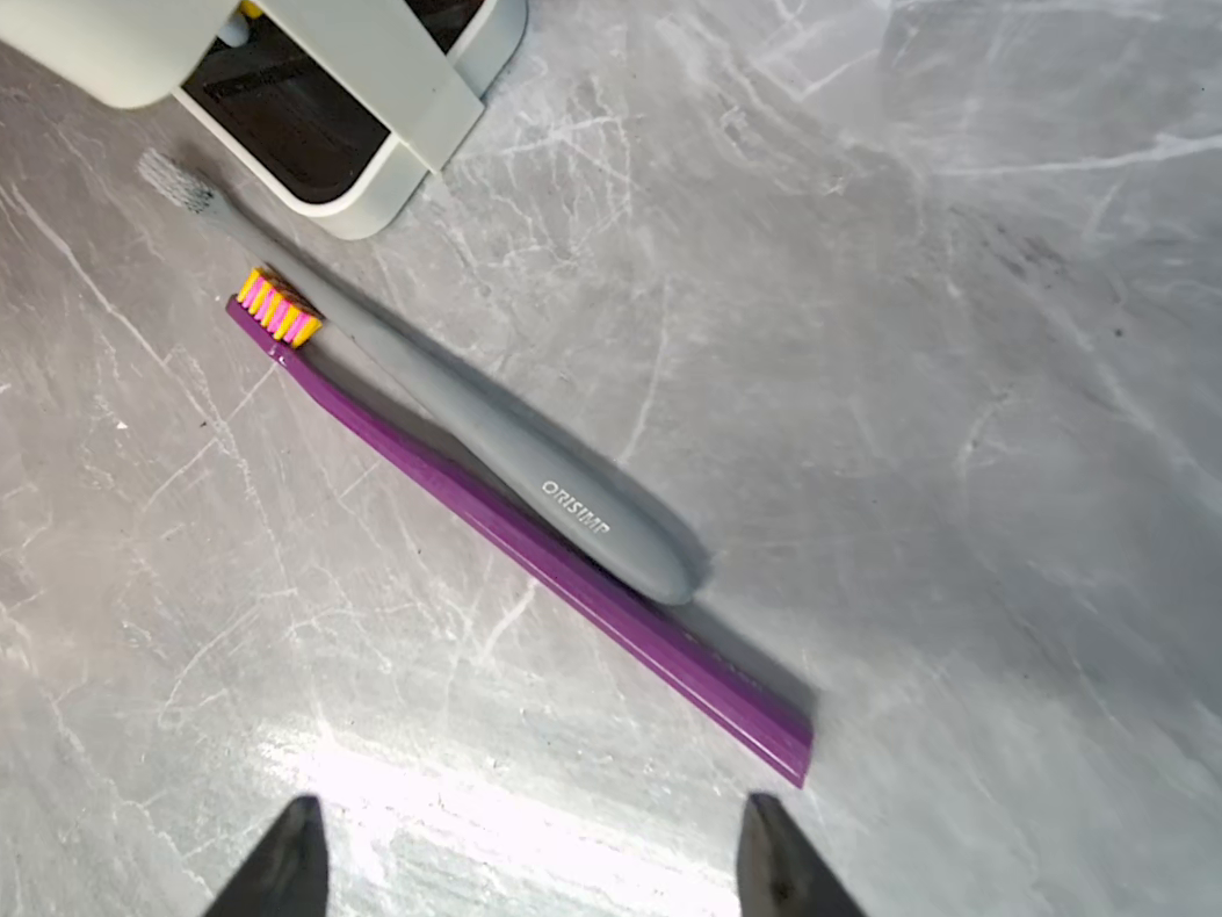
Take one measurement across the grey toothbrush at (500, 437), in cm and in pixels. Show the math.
Actual size: about 17.6 cm
Endpoints: (194, 176), (689, 598)
Apparent size = sqrt((689 - 194)^2 + (598 - 176)^2) = 650 px
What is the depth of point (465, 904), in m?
0.192
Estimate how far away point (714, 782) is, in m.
0.179
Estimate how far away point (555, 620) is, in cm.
19.2
